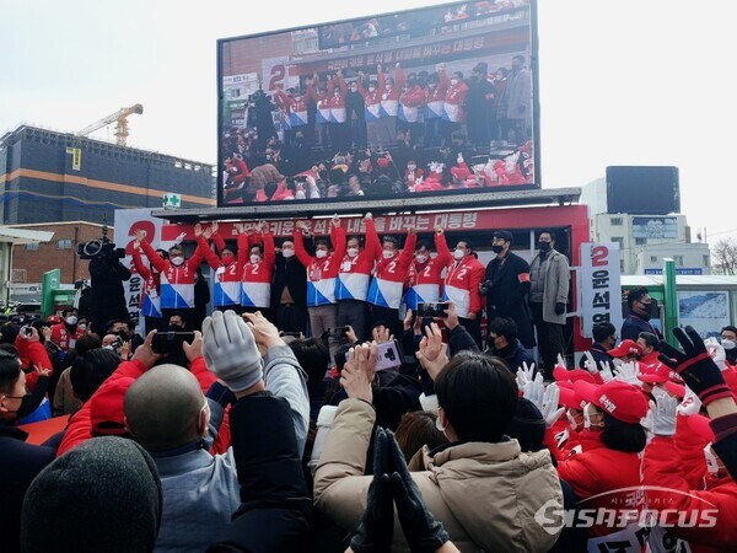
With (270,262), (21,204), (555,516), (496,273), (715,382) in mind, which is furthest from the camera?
(21,204)

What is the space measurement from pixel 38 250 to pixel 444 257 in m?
44.4

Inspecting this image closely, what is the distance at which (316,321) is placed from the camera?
9406 millimetres

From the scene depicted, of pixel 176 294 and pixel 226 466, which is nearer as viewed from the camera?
pixel 226 466

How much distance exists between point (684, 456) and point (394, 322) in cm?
638

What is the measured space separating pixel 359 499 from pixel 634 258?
46.6 metres

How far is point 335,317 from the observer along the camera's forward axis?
9320mm

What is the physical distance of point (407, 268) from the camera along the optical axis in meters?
8.84

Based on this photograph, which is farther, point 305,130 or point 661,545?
point 305,130

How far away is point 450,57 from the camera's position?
983cm

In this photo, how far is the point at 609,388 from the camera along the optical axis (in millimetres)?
2547

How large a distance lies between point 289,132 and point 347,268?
3502mm

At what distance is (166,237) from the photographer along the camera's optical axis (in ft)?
36.0

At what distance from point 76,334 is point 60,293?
177 inches

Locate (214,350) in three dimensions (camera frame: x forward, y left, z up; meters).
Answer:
(1.65, 0.47, -0.22)

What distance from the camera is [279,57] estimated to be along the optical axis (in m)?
11.2

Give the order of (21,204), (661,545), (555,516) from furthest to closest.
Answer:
1. (21,204)
2. (661,545)
3. (555,516)

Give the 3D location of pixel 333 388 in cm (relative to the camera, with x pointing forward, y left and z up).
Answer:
(377, 24, -78)

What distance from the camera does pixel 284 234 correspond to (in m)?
10.3

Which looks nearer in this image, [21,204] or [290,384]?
[290,384]

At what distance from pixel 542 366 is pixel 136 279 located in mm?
7926

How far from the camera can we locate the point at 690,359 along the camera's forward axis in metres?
1.91

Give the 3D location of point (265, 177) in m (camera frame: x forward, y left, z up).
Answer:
(10.96, 2.06, 1.98)
